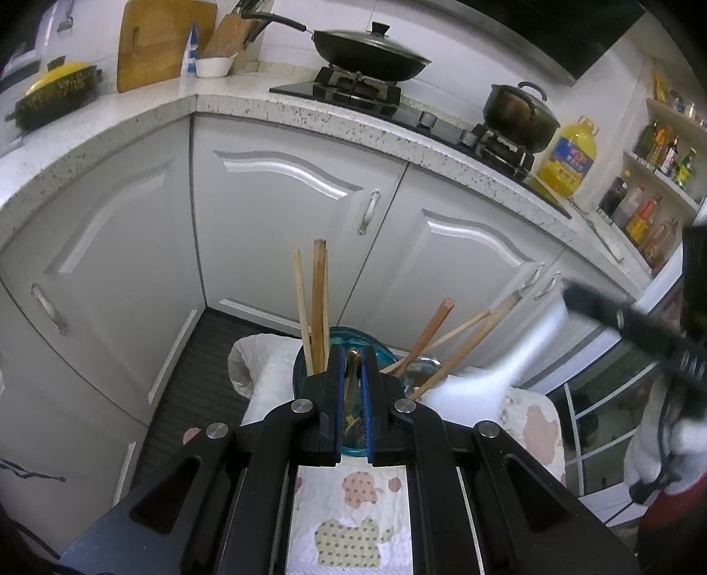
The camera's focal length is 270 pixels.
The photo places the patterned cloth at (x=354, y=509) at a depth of 9.8 inches.
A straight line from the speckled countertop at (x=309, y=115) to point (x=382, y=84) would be 14.9 inches long.
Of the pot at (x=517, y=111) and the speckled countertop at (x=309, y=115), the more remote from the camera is the pot.
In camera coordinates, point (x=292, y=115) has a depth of 15.4 inches.
